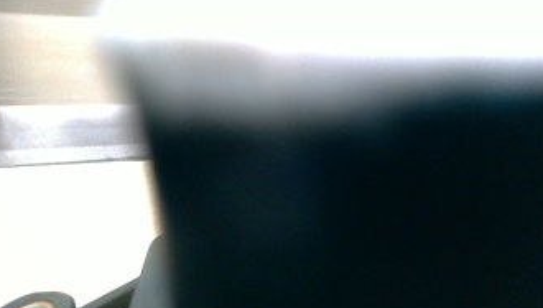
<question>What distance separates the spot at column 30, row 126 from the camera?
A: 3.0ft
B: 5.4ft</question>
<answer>B: 5.4ft</answer>
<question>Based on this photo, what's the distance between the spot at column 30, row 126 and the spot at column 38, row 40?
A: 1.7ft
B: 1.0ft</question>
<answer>A: 1.7ft</answer>
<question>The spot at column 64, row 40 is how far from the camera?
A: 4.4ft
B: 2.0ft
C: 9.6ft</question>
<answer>A: 4.4ft</answer>
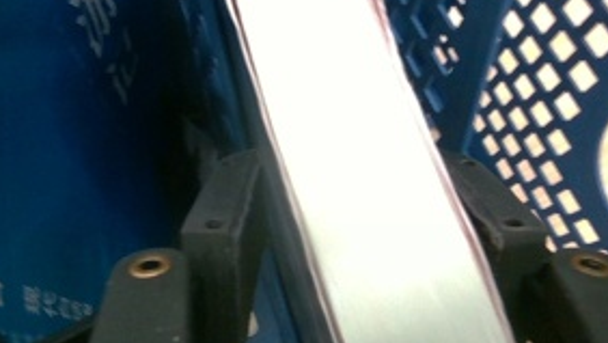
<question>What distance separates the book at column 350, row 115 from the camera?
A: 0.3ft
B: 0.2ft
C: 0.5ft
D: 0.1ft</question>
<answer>A: 0.3ft</answer>
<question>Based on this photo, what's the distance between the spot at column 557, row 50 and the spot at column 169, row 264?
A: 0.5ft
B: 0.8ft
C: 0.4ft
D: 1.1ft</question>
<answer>B: 0.8ft</answer>
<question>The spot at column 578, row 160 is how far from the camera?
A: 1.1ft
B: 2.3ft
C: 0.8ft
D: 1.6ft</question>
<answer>C: 0.8ft</answer>
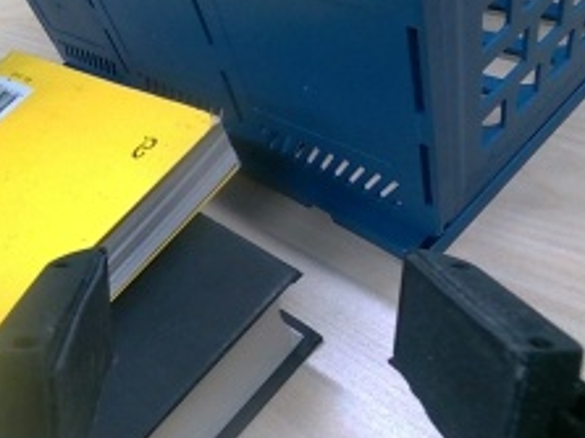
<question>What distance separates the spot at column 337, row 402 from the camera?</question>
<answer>0.5ft</answer>
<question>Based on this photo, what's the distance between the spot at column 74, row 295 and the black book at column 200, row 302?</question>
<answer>0.2ft</answer>
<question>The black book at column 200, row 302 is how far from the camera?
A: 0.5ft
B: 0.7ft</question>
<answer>A: 0.5ft</answer>
